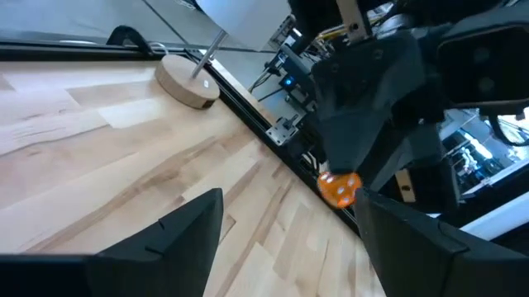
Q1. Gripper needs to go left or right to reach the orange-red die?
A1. right

